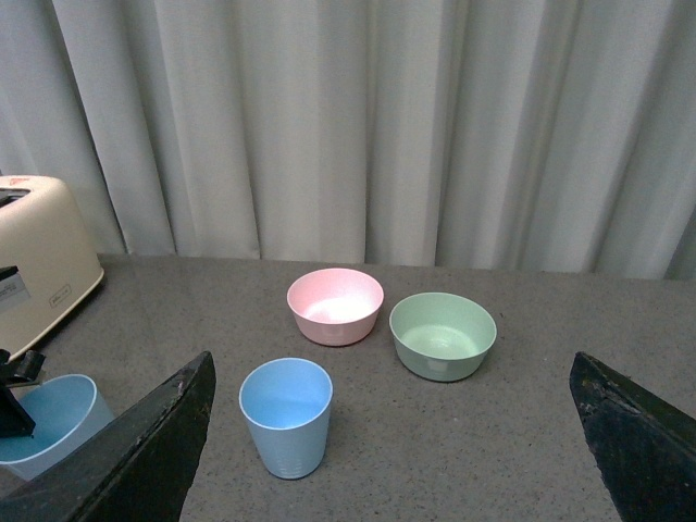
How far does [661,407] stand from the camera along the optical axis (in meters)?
0.078

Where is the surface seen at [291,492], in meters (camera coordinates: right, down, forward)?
(-0.048, 0.193, 0.367)

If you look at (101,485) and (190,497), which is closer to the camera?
(101,485)

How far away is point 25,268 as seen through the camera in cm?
49.6

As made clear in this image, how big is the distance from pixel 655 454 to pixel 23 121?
756mm

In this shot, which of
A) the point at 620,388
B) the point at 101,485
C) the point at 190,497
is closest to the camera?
the point at 101,485

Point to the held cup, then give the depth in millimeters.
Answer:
(53, 420), 362 millimeters

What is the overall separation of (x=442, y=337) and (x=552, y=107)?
0.364 meters

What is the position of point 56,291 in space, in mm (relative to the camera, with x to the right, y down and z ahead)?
(-368, 32, 540)

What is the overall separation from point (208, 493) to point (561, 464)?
0.314 meters

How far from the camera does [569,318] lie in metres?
0.577

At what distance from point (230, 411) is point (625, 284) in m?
0.592

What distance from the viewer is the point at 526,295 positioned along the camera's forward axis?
24.55 inches

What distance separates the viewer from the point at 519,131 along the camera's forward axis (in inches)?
23.31

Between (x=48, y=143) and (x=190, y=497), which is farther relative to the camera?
(x=48, y=143)

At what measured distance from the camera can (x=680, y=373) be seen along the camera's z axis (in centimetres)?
48.8

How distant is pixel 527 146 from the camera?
612mm

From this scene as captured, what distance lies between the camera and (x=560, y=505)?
35.6cm
